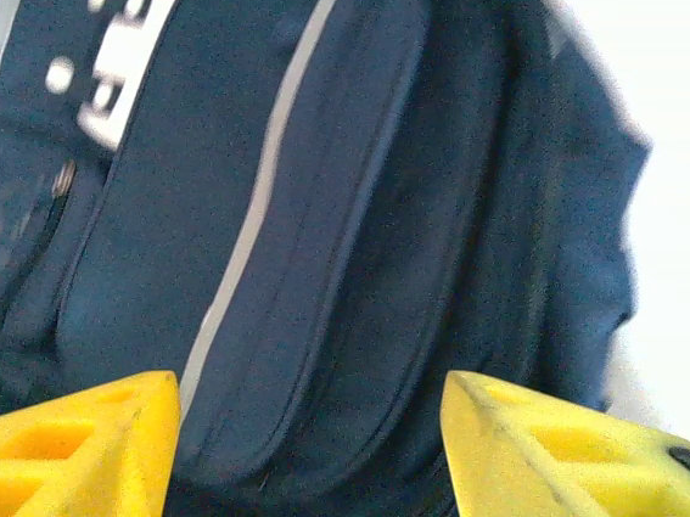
Compared with the jaws, is the bag at (x=353, y=167) on the left or the right?
Confirmed: right.
Ignoring left-right and up-down, how far ahead of the fingers along the gripper's pointing direction is the bag at (x=353, y=167)? Round it.
4 inches or so.
